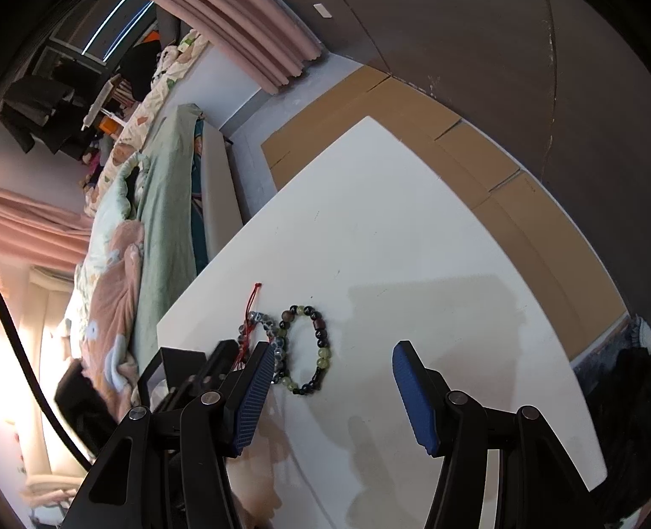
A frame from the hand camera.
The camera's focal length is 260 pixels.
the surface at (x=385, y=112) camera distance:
0.817 m
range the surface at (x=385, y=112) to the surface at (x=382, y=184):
0.805 m
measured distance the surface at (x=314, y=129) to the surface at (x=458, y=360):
1.080 m
